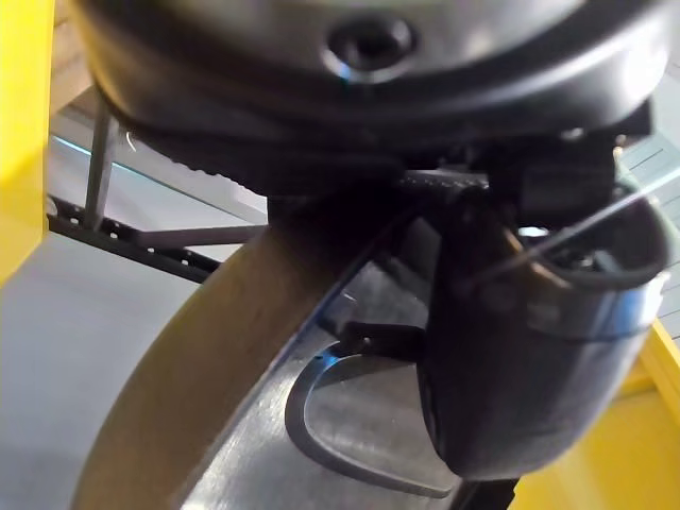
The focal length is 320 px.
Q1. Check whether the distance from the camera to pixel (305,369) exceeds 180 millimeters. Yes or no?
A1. no

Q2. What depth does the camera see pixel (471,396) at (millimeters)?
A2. approximately 66 millimeters

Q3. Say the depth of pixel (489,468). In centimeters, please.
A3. approximately 7.2 centimeters

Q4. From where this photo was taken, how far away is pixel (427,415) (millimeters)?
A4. approximately 80 millimeters

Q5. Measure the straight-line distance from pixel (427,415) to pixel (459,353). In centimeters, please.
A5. approximately 2.5 centimeters

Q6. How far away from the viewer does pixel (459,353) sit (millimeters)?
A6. approximately 65 millimeters

